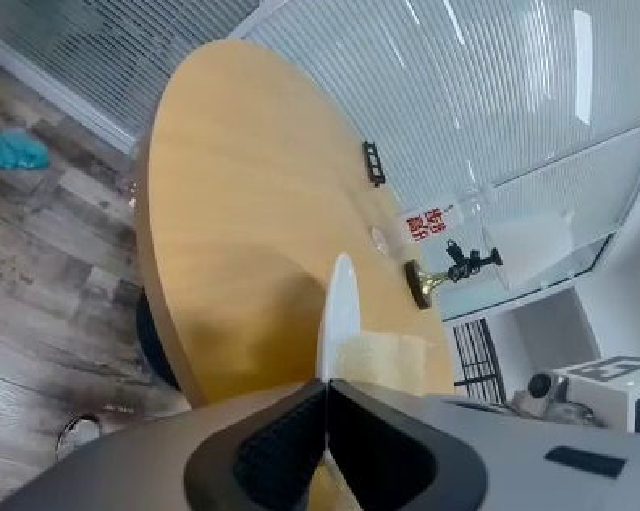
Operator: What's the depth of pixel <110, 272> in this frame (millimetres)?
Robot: 632
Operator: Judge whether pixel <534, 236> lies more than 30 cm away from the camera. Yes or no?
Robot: Yes
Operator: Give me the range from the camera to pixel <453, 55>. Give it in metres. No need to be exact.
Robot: 0.60
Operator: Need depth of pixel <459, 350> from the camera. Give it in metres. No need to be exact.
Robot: 2.72
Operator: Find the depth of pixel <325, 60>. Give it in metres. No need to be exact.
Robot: 0.63
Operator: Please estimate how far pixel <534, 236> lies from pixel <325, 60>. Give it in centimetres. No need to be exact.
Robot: 74
